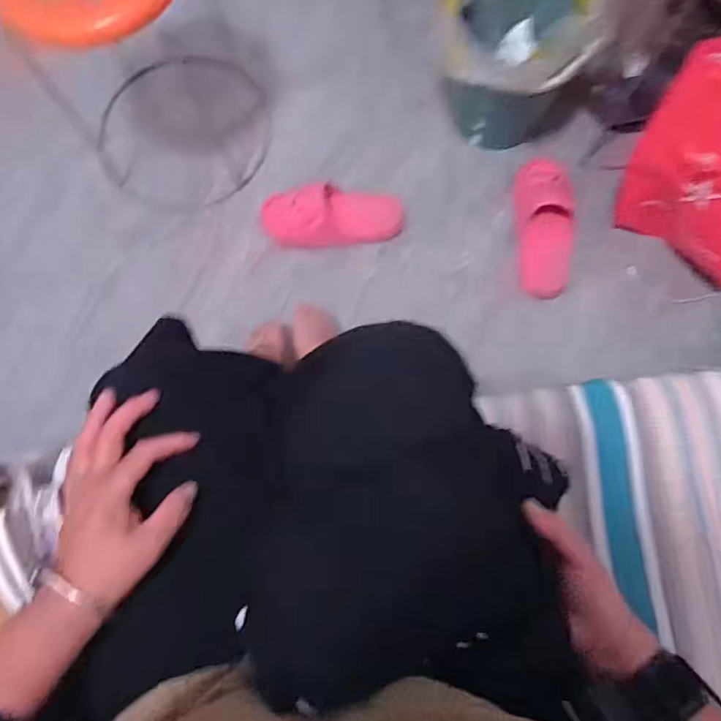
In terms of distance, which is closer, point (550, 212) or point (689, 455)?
point (689, 455)

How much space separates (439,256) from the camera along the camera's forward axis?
107.7cm

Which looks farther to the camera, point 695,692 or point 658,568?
point 658,568

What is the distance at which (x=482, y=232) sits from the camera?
1.09m

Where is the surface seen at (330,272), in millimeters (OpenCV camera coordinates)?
(-56, -165, 1047)

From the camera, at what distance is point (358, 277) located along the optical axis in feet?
3.46

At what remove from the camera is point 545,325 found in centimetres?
103.2

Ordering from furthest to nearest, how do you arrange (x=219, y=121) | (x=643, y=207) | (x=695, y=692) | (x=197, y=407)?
(x=219, y=121) → (x=643, y=207) → (x=197, y=407) → (x=695, y=692)

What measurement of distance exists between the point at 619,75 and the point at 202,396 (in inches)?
40.06

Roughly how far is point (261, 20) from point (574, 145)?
72.8 centimetres

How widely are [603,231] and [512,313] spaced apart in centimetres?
29.6

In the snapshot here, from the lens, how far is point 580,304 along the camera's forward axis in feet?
3.36

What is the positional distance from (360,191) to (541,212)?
344 mm

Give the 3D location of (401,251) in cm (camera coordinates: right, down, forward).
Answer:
(7.8, -20.9, 107.2)

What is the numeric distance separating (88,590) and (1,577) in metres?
0.11

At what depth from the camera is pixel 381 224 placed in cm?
107.0

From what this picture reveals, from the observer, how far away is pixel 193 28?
3.391 feet

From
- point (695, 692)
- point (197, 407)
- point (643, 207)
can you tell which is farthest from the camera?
point (643, 207)

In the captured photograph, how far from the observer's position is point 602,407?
1.739 feet

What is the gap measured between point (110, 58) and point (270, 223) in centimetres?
46.6

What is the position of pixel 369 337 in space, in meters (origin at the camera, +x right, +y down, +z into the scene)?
(0.009, -0.022, 0.529)

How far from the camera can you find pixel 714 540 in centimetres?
49.4

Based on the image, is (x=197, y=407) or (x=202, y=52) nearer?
(x=197, y=407)
